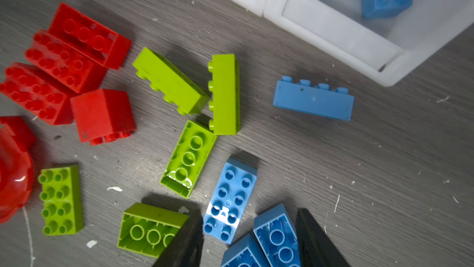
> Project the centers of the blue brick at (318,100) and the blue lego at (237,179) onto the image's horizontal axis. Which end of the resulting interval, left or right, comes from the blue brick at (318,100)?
Right.
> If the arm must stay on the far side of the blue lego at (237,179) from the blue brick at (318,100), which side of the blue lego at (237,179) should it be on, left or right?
Left.
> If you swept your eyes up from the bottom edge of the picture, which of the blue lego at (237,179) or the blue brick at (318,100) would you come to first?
The blue lego.
